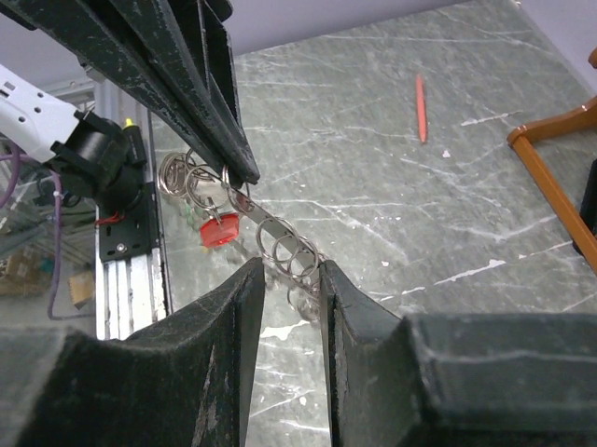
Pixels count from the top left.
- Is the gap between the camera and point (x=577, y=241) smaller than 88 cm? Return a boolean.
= True
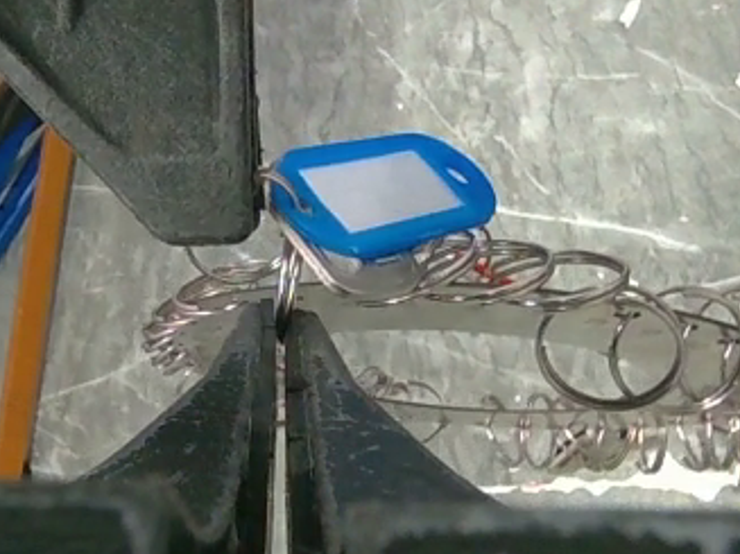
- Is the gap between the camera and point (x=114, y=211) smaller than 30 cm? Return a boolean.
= False
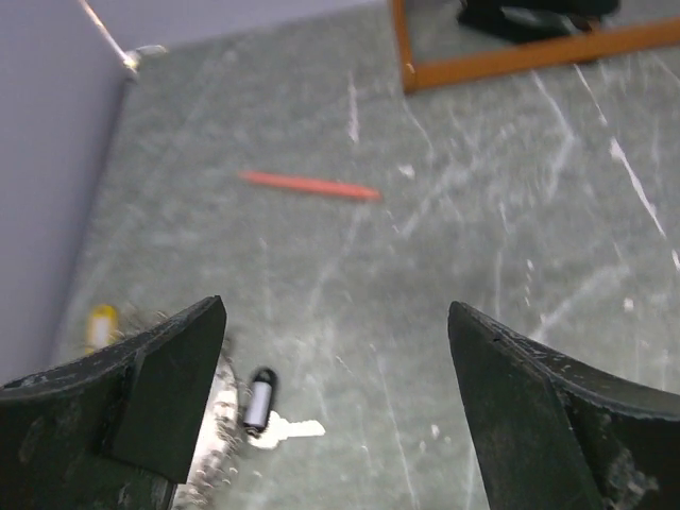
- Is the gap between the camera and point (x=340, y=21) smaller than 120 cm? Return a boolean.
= True
